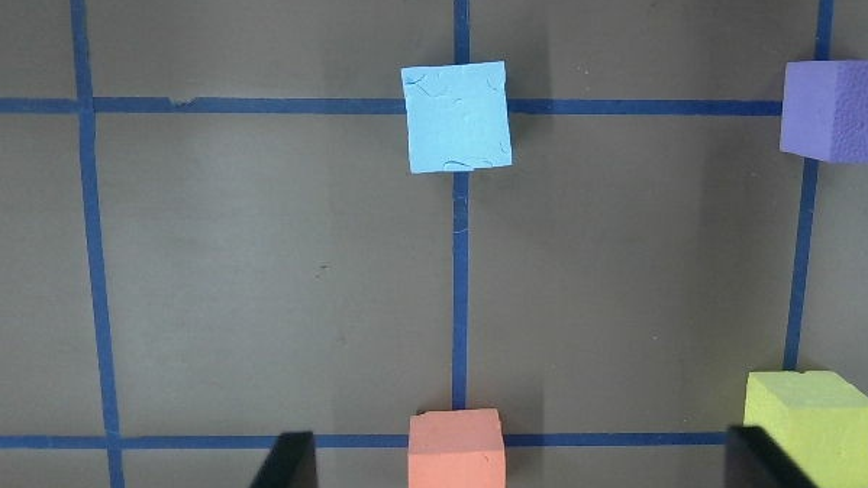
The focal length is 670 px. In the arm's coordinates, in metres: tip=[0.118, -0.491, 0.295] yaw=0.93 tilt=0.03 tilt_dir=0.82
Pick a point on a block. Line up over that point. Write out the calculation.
Block: at (455, 446)
Where the gripper would land: (472, 236)
Offset right in the image: about -0.014 m
Offset up in the image: about -0.128 m
Image right, in the arm's axes = (cos(yaw), sin(yaw)) = (cos(0.93), sin(0.93)) = (0.598, 0.802)
Image up, in the arm's axes = (-sin(yaw), cos(yaw)) = (-0.802, 0.598)
Move = offset right * image right + offset up * image up = -0.014 * (0.598, 0.802) + (-0.128) * (-0.802, 0.598) = (0.094, -0.088) m
New position = tip + move = (0.118, -0.491) + (0.094, -0.088) = (0.212, -0.579) m
Distance to move = sqrt(0.094^2 + (-0.088)^2) = 0.129 m
Lined up before the move (within 0.02 m)? 0.129 >= 0.02, so no
